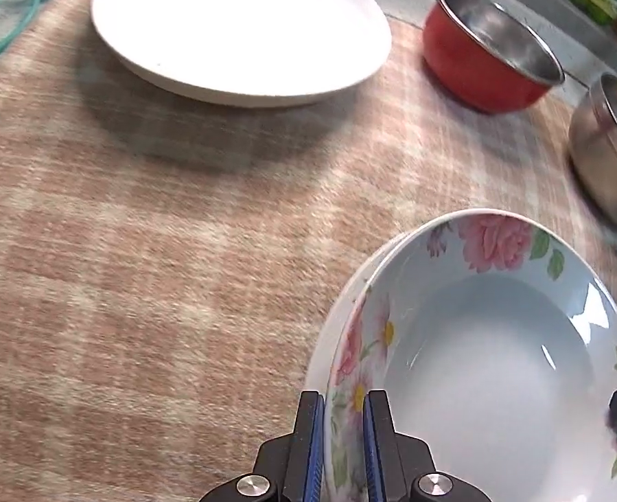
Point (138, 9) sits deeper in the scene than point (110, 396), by 0.061 metres.
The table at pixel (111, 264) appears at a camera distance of 0.157 metres.
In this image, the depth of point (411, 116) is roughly 0.242 metres.
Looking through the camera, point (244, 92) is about 0.171 metres away.
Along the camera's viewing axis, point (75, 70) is 0.185 metres out.
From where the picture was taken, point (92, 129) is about 0.176 metres away.
